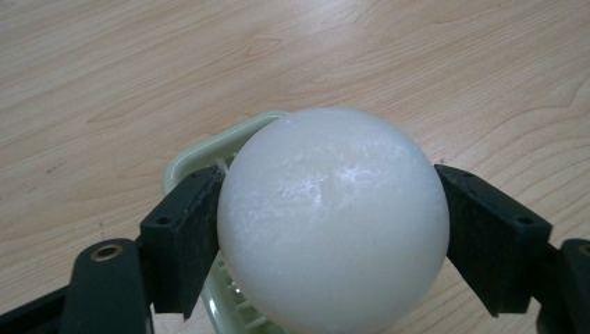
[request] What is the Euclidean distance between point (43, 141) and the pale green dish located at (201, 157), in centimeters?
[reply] The distance from point (43, 141) to the pale green dish located at (201, 157) is 13.3 centimeters.
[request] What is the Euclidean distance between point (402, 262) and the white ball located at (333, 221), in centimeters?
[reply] The distance from point (402, 262) to the white ball located at (333, 221) is 1.9 centimeters.
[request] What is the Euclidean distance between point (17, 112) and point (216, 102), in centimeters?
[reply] The distance from point (17, 112) to point (216, 102) is 14.9 centimeters.
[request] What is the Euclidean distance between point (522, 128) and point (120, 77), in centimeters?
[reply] The distance from point (522, 128) to point (120, 77) is 29.0 centimeters.
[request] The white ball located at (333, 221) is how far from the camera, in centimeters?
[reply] In camera coordinates, the white ball located at (333, 221) has a depth of 7.0 centimeters.
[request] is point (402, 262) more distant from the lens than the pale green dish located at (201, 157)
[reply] No.
